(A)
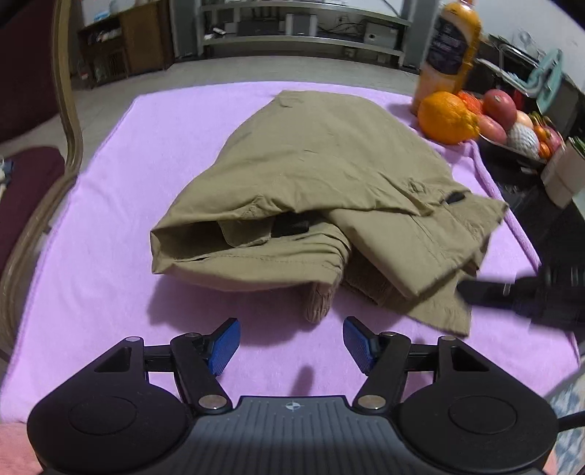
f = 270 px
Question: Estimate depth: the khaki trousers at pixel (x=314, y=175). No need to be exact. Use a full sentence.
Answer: Along the camera's viewing axis, the khaki trousers at pixel (x=314, y=175) are 20 centimeters out.

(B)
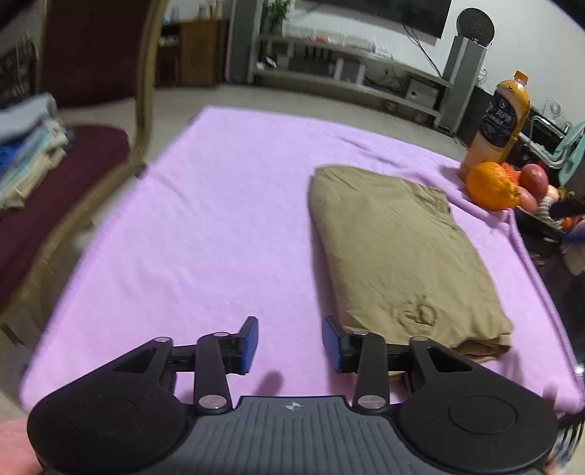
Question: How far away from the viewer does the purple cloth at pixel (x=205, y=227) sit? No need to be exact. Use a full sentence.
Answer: The camera sees the purple cloth at pixel (x=205, y=227) at a depth of 28 centimeters.

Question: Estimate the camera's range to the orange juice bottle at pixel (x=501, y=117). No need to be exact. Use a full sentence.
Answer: Relative to the camera, the orange juice bottle at pixel (x=501, y=117) sits at a depth of 35 centimeters.

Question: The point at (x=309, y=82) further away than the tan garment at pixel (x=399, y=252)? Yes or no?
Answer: yes

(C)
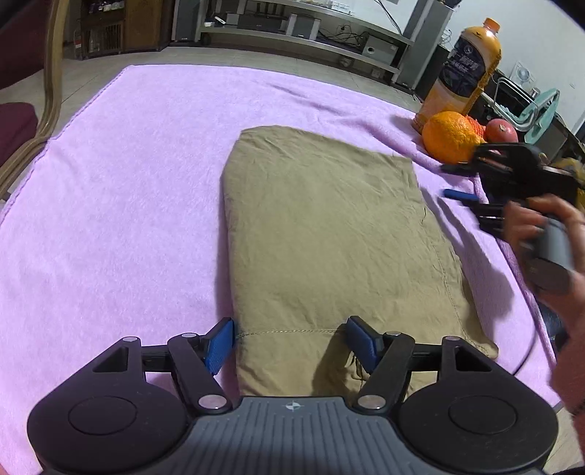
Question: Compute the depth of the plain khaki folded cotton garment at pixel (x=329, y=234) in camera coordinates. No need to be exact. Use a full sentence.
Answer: The camera sees the plain khaki folded cotton garment at pixel (x=329, y=234) at a depth of 20 centimeters.

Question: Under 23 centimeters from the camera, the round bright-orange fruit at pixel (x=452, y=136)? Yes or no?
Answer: no

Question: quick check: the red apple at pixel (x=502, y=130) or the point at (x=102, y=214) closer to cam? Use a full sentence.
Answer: Looking at the red apple at pixel (x=502, y=130) and the point at (x=102, y=214), what sits nearer the lens is the point at (x=102, y=214).

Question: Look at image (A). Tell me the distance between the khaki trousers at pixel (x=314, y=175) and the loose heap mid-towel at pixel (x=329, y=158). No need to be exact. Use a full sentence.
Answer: The loose heap mid-towel at pixel (x=329, y=158) lies at a distance from the khaki trousers at pixel (x=314, y=175) of about 4 centimeters.

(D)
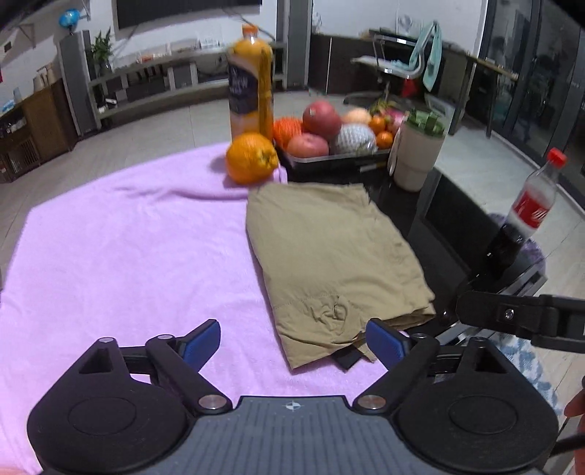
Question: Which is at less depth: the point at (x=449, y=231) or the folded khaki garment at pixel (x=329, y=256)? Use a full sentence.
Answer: When the point at (x=449, y=231) and the folded khaki garment at pixel (x=329, y=256) are compared by distance to the camera, the closer is the folded khaki garment at pixel (x=329, y=256).

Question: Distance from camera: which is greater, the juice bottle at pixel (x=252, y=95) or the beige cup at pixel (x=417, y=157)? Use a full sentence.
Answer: Comparing the juice bottle at pixel (x=252, y=95) with the beige cup at pixel (x=417, y=157), the object at greater depth is the beige cup.

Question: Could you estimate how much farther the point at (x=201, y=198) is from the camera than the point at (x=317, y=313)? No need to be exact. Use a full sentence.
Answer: The point at (x=201, y=198) is farther from the camera than the point at (x=317, y=313) by 16 centimeters.

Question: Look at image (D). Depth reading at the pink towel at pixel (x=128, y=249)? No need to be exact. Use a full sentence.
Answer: From where the picture was taken, the pink towel at pixel (x=128, y=249) is about 37 centimeters away.

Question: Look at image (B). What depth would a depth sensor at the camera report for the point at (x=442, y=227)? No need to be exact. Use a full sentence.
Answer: From where the picture was taken, the point at (x=442, y=227) is about 30 centimeters away.

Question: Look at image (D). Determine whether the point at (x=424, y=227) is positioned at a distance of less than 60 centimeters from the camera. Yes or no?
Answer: yes

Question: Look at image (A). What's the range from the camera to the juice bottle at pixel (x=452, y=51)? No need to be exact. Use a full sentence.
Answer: The juice bottle at pixel (x=452, y=51) lies at roughly 30 centimeters from the camera.

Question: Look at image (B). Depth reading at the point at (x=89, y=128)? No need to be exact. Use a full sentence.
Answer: The distance from the camera to the point at (x=89, y=128) is 31 centimeters.

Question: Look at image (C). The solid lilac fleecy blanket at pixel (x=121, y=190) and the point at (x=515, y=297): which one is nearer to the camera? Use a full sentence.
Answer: From the camera's viewpoint, the closer of the solid lilac fleecy blanket at pixel (x=121, y=190) and the point at (x=515, y=297) is the solid lilac fleecy blanket at pixel (x=121, y=190).

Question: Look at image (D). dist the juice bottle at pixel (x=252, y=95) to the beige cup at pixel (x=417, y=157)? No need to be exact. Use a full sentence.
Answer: The straight-line distance between the juice bottle at pixel (x=252, y=95) and the beige cup at pixel (x=417, y=157) is 29 centimeters.

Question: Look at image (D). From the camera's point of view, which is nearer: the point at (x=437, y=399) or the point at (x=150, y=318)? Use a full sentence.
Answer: Comparing the point at (x=437, y=399) with the point at (x=150, y=318), the nearer to the camera is the point at (x=437, y=399).

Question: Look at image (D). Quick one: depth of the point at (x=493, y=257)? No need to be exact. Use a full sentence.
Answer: Along the camera's viewing axis, the point at (x=493, y=257) is 38 centimeters out.

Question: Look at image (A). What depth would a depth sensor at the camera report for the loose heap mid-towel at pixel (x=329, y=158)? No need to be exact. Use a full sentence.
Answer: From the look of it, the loose heap mid-towel at pixel (x=329, y=158) is 22 centimeters from the camera.

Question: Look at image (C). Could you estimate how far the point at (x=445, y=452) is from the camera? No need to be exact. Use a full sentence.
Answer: The point at (x=445, y=452) is at a depth of 4 centimeters.

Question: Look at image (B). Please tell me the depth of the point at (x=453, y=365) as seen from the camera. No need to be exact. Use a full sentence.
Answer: Relative to the camera, the point at (x=453, y=365) sits at a depth of 7 centimeters.

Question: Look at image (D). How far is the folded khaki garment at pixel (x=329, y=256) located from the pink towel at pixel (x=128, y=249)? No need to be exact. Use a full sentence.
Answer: The direct distance between the folded khaki garment at pixel (x=329, y=256) and the pink towel at pixel (x=128, y=249) works out to 31 centimeters.

